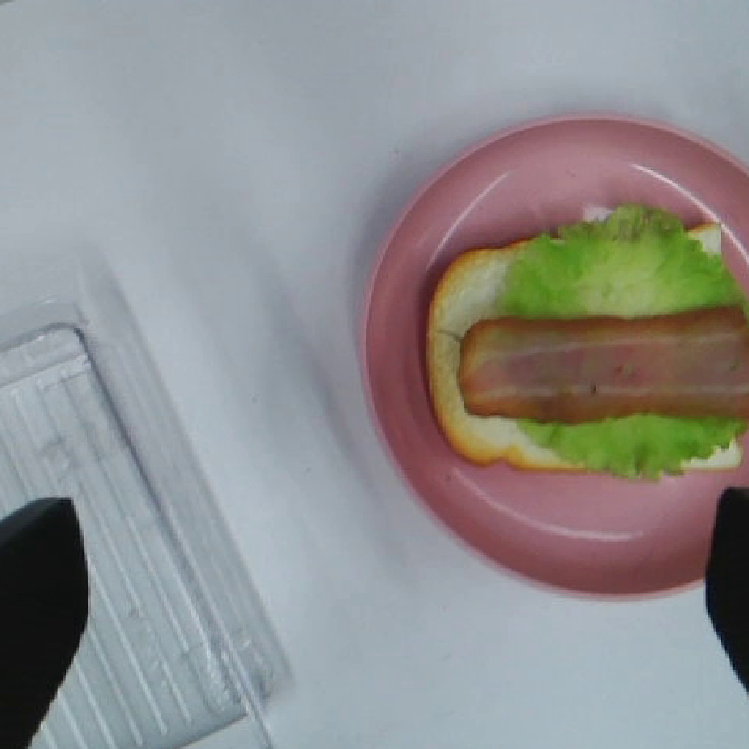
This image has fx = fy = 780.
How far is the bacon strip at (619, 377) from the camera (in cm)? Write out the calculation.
True size ≈ 4.1 cm
Edge pixels: (618, 319), (620, 416)
Size in the image = √((620 - 618)² + (416 - 319)²) = 97 px
Distance = focal length × true size / size in the image = 780 × 4.1 / 97 = 33.0 cm
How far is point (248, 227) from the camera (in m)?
0.35
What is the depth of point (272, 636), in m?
0.34
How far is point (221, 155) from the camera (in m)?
0.35
